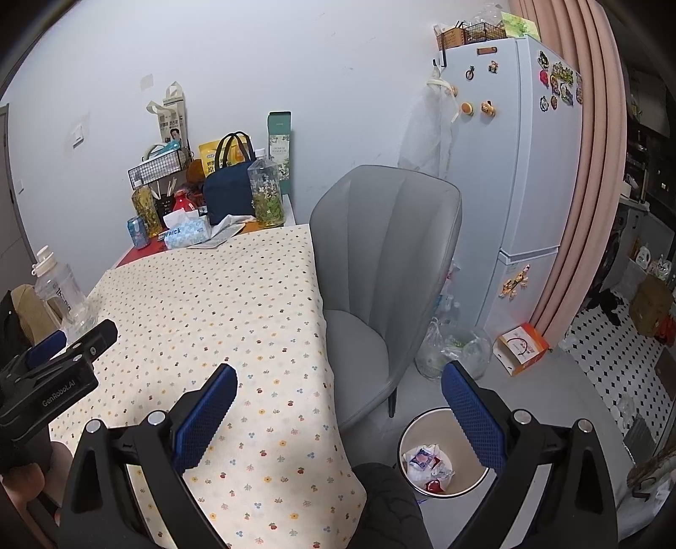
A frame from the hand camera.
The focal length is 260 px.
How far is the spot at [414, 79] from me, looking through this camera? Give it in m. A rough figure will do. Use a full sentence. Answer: The range from the camera to the spot at [414, 79] is 0.85m.
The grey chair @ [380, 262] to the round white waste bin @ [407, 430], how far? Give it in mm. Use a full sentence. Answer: The distance of the grey chair @ [380, 262] from the round white waste bin @ [407, 430] is about 446mm.
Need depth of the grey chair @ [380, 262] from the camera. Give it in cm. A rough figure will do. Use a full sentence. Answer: Looking through the camera, the grey chair @ [380, 262] is about 70cm away.
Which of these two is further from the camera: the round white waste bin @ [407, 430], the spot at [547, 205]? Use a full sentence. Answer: Of the round white waste bin @ [407, 430] and the spot at [547, 205], the camera is farther from the spot at [547, 205].
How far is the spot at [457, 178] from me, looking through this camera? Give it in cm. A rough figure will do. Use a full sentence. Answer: Seen from the camera, the spot at [457, 178] lies at a depth of 99cm.
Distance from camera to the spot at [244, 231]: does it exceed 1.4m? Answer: Nope.
